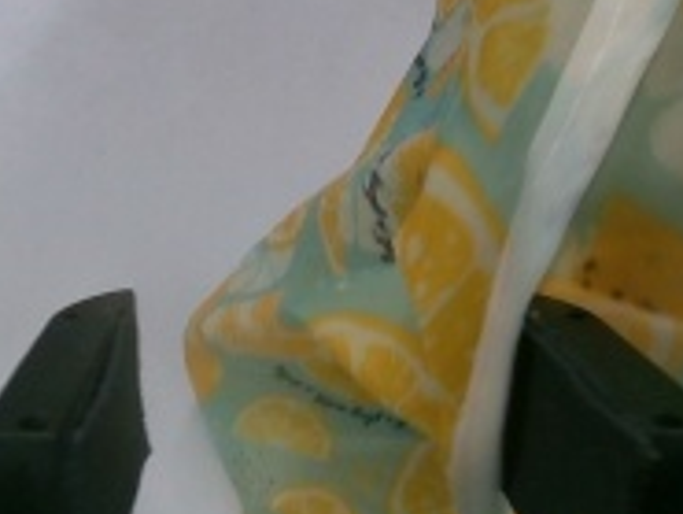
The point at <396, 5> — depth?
~387 millimetres.

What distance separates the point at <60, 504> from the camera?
~69 millimetres.

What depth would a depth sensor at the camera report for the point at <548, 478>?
~88 millimetres.

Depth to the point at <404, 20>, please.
~384 millimetres.

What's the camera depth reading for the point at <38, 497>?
~69 millimetres.

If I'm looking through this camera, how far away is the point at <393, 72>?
~369 millimetres.

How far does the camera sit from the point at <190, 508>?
~267 millimetres.

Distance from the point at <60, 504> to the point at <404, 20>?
~346 millimetres.

